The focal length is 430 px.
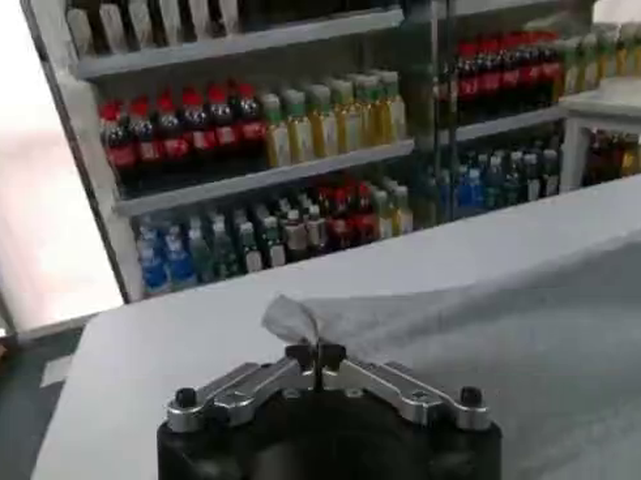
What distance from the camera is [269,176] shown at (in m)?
1.209

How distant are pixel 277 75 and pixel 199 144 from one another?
0.477 meters

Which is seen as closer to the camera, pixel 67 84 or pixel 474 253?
pixel 474 253

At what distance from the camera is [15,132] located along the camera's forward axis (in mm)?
1483

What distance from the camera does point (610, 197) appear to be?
587 mm

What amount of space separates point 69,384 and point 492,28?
177.5cm

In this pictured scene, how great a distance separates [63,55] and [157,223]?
55.5 centimetres

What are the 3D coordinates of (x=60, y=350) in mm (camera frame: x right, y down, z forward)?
(-1080, 459, 1698)

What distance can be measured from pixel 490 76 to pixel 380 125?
385mm

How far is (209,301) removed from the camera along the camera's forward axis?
0.464 meters

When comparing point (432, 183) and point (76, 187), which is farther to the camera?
point (76, 187)

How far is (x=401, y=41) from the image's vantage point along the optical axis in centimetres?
126.4

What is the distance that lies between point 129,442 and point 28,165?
161.9cm

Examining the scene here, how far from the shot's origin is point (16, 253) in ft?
5.307

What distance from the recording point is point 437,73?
1180 mm

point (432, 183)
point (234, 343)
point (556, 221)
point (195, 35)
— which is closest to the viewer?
point (234, 343)

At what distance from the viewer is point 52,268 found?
5.516ft

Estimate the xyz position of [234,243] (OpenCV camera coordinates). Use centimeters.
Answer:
(-26.5, 1.0, 130.1)

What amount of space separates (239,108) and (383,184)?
55.3 cm

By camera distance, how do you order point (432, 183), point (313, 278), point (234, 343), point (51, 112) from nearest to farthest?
point (234, 343) → point (313, 278) → point (432, 183) → point (51, 112)

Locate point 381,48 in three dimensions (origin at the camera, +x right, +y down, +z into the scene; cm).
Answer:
(21.2, -67.0, 153.4)

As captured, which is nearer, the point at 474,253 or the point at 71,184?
the point at 474,253

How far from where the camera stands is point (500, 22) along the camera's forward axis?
1.635 m
